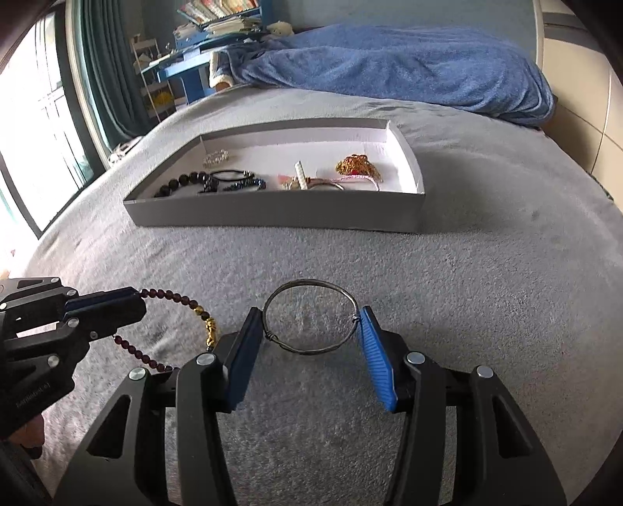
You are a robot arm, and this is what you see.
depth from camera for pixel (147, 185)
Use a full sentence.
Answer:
From the lens, pixel (147, 185) is about 232 millimeters away.
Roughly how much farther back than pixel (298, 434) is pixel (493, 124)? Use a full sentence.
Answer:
Relative to pixel (298, 434), pixel (493, 124) is further back by 359 millimeters.
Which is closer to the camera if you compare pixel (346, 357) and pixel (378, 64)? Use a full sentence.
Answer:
Comparing pixel (346, 357) and pixel (378, 64), the smaller distance from the camera belongs to pixel (346, 357).
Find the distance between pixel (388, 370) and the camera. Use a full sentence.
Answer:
The camera's distance to pixel (388, 370) comes out to 71 millimeters.
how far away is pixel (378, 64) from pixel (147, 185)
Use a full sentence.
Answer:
Pixel (147, 185) and pixel (378, 64) sit about 805 millimeters from each other.
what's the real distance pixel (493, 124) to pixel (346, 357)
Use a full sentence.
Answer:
The segment joining pixel (493, 124) and pixel (346, 357) has a length of 735 millimeters.
